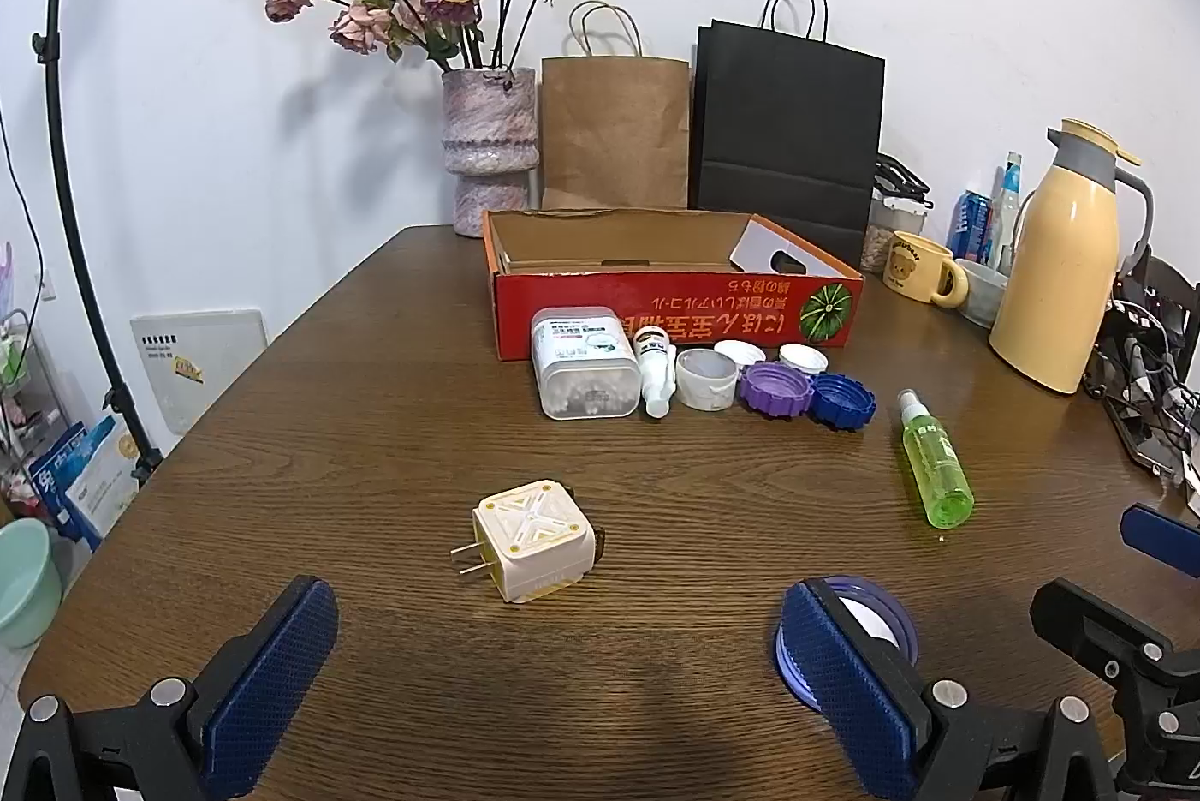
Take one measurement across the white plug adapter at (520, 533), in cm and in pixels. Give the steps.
Physical span ≈ 5.0 cm
Edge pixels: (501, 491), (548, 594)
Span in the image = sqrt((548 - 501)^2 + (594 - 491)^2) = 113 px
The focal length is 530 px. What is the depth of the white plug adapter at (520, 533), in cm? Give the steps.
Distance from the camera = focal length * physical span / span in the image = 530 * 5.0 / 113 = 23.5 cm
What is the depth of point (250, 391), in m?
0.37
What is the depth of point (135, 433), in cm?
63.0
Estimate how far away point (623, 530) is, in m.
0.26
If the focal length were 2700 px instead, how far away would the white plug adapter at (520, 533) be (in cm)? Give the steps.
Distance from the camera = focal length * physical span / span in the image = 2700 * 5.0 / 113 = 119.5 cm
